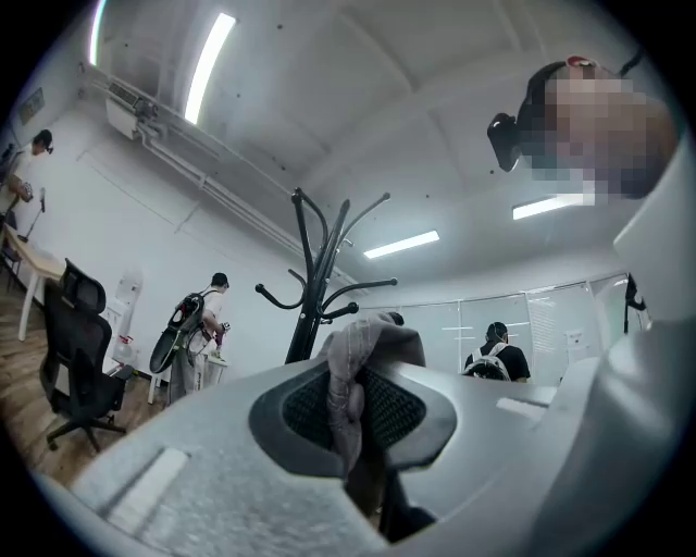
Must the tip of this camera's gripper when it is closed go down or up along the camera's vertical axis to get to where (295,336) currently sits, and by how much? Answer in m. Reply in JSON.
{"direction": "down", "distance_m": 0.082}

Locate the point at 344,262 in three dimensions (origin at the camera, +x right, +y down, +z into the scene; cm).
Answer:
(-6.4, -32.8, 399.8)

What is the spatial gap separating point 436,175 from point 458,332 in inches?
101.40

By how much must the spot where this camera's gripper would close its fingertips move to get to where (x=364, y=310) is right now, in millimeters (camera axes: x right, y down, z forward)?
(431, 789, 3818)

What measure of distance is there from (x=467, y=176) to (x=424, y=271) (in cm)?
207.7

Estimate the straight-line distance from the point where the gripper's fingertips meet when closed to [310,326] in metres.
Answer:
0.271

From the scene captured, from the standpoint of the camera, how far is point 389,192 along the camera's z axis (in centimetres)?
265.8

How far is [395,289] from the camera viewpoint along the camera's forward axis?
3714 millimetres

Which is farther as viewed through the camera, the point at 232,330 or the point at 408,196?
the point at 408,196

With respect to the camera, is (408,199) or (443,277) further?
(443,277)

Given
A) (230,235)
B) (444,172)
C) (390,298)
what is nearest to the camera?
(444,172)

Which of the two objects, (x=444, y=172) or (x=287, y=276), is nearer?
(x=444, y=172)

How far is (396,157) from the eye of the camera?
2.107 metres

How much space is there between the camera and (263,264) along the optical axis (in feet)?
9.143

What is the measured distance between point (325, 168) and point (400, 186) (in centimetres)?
132.5

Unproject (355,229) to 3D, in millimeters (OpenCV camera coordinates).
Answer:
(187, -1067, 3626)

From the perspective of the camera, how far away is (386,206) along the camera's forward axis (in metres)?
2.933

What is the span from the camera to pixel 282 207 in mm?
2906

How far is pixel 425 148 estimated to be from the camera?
6.097 feet

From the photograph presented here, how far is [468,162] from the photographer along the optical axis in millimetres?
1794

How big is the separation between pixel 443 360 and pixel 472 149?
3236mm

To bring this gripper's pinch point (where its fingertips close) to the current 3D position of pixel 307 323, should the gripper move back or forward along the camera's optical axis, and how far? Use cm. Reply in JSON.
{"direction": "forward", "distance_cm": 24.6}

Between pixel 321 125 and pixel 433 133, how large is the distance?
1577 millimetres

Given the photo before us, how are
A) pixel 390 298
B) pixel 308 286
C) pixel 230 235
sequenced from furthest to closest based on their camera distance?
pixel 390 298
pixel 230 235
pixel 308 286

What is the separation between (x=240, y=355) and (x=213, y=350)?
0.621 meters

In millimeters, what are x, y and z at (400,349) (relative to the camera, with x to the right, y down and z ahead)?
(39, 53, 109)

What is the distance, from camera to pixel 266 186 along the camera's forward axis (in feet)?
8.480
